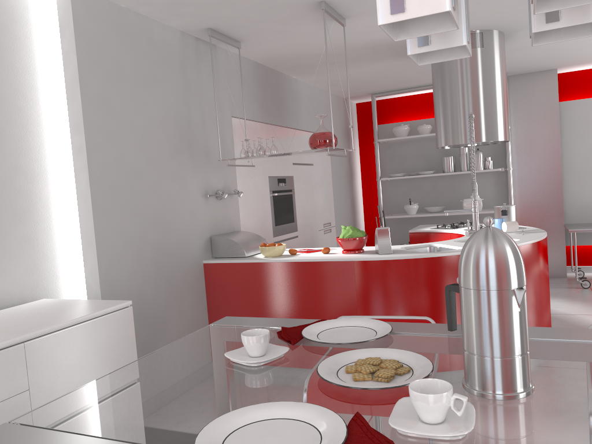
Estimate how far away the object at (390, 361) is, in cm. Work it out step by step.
Opposite edges: (380, 363), (400, 363)
Physical span ≈ 3.7 cm
Span in pixels = 400 - 380 = 20 px
Focal length ≈ 510 px
Distance from the camera = focal length × physical span / span in pixels = 510 × 3.7 / 20 = 94.3 cm
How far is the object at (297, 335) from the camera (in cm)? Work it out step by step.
Opposite edges: (281, 327), (314, 323)
Physical span ≈ 8.4 cm
Span in pixels = √((314 - 281)² + (327 - 323)²) = 33 px
Distance from the camera = focal length × physical span / span in pixels = 510 × 8.4 / 33 = 129.8 cm
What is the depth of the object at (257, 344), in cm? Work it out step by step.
Opposite edges: (255, 328), (255, 357)
Physical span ≈ 6.2 cm
Span in pixels = 357 - 328 = 29 px
Distance from the camera = focal length × physical span / span in pixels = 510 × 6.2 / 29 = 109.0 cm
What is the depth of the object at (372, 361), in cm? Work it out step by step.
Opposite edges: (364, 361), (382, 361)
Physical span ≈ 3.5 cm
Span in pixels = 382 - 364 = 18 px
Distance from the camera = focal length × physical span / span in pixels = 510 × 3.5 / 18 = 99.2 cm
